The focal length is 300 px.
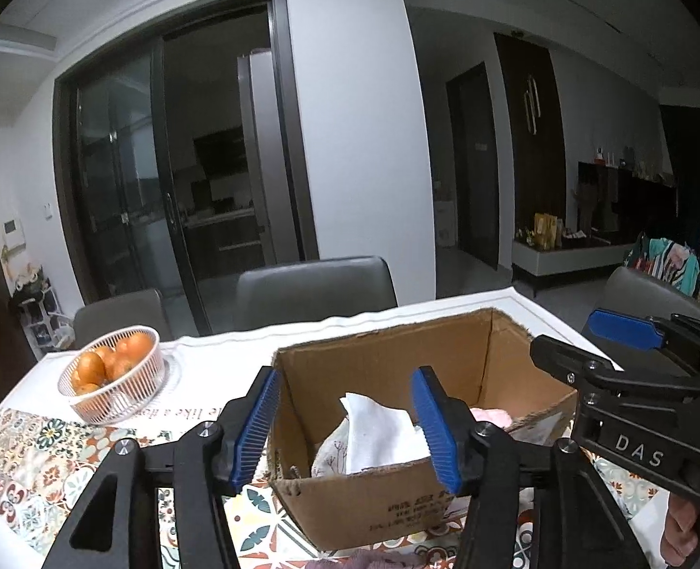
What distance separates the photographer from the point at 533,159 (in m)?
2.057

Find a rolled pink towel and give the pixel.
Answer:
(491, 415)

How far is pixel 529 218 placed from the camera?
225.2 cm

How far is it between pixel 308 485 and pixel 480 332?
236 millimetres

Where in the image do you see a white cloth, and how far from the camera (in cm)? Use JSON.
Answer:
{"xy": [378, 432], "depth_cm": 21.9}

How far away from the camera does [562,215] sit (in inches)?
89.29

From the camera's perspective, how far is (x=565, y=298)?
1957 millimetres

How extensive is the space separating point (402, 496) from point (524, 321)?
0.493m

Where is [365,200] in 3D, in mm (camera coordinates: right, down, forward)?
(74, -396, 1356)

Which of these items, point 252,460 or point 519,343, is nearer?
point 252,460

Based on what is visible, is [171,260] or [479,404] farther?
[171,260]

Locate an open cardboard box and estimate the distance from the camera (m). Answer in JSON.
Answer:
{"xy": [397, 350], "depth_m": 0.286}

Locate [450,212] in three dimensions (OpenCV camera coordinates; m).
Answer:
(1.221, -0.877, 3.399)

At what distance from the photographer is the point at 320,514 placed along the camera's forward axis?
15.0 cm

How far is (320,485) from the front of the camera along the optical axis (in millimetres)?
137

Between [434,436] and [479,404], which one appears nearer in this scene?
[434,436]

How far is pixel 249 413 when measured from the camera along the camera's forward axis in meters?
0.089

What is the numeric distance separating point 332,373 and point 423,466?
151 mm

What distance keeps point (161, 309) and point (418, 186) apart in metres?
1.207

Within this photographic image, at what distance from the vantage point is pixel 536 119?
191.9cm
